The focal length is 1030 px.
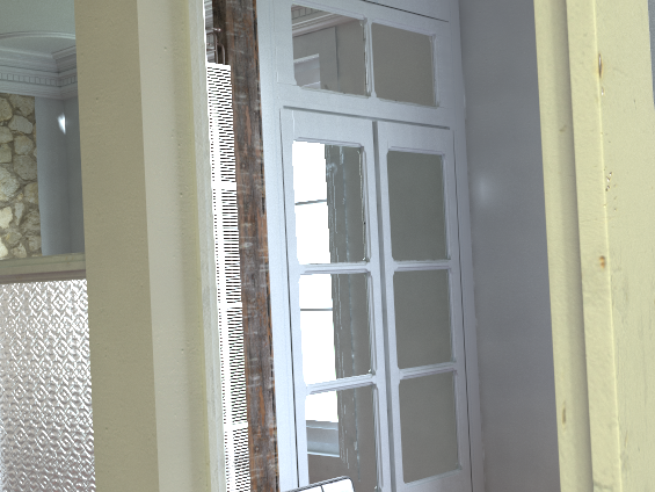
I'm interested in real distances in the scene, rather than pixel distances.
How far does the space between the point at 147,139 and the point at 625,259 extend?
923 millimetres

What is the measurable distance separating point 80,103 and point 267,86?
223 centimetres

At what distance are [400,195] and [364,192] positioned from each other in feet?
0.77

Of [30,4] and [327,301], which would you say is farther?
[327,301]

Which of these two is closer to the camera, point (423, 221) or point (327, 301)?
point (327, 301)

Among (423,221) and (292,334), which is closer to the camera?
(292,334)

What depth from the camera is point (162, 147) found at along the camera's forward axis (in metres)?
1.33

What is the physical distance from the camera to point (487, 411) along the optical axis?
14.7 feet

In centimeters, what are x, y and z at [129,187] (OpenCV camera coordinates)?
(-26, -8, 133)

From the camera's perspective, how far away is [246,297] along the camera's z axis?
3.44 metres

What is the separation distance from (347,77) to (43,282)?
3497mm

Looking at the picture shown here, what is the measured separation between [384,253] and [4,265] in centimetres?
247

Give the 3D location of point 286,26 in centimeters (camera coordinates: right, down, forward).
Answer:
(-15, -79, 369)

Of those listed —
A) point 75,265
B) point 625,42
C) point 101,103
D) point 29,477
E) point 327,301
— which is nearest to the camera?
point 625,42

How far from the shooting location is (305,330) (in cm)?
369

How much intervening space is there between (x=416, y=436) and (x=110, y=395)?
2927 mm

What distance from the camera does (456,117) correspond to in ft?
14.7

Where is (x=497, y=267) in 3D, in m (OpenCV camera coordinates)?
(0.72, 0.09, 4.44)

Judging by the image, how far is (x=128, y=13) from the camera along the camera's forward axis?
4.35ft

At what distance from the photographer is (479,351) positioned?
4500mm

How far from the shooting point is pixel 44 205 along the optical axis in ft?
5.32

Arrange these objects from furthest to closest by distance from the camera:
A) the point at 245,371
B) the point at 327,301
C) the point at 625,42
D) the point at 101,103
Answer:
the point at 327,301
the point at 245,371
the point at 101,103
the point at 625,42

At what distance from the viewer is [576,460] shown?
49 centimetres
